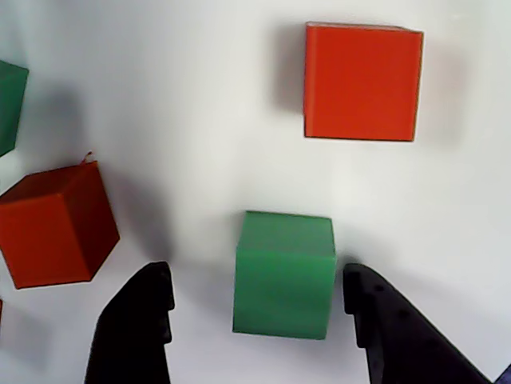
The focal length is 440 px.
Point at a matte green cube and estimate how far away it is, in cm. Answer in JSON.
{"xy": [286, 258], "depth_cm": 9.4}
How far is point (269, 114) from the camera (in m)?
0.10
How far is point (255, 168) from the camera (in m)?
0.10
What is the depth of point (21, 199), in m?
0.09
